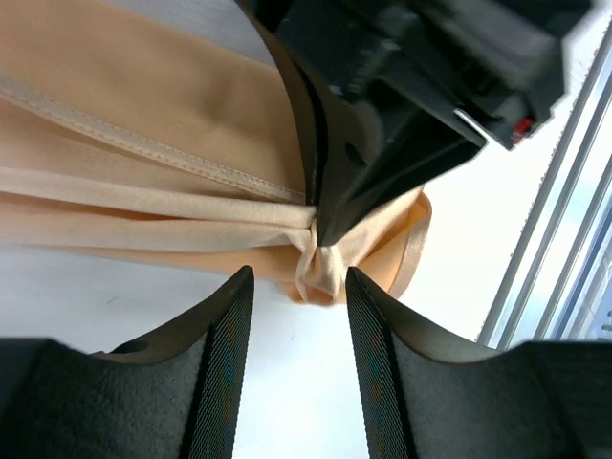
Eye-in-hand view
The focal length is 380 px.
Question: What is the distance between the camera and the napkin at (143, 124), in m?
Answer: About 0.156m from the camera.

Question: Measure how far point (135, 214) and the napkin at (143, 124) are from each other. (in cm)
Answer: Just about 3.8cm.

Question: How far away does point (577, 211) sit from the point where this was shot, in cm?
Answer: Approximately 25.1cm.

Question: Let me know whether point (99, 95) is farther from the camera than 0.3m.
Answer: No

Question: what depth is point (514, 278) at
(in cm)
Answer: Somewhere near 24.6cm.

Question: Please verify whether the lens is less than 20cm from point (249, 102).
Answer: Yes

